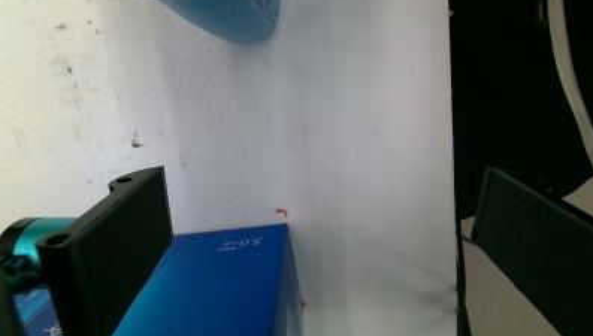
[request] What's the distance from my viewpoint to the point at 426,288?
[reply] 30 cm.
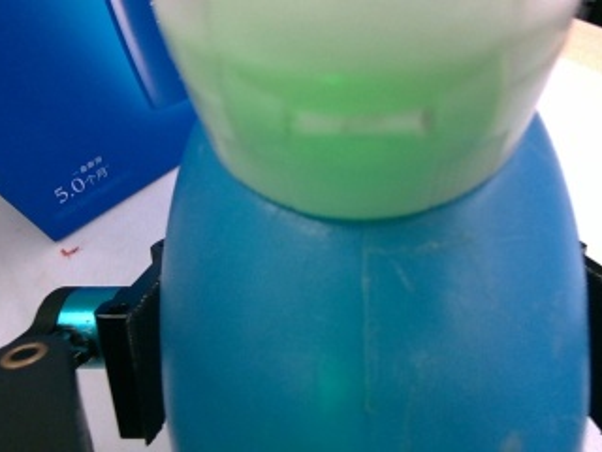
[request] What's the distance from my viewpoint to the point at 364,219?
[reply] 6 cm.
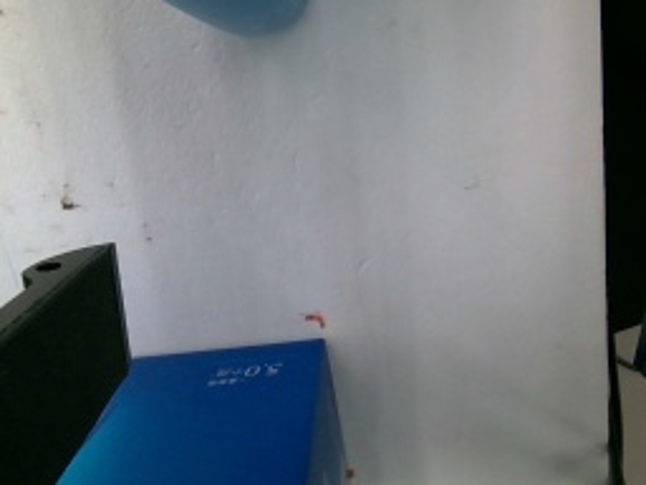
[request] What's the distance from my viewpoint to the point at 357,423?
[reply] 29 cm.
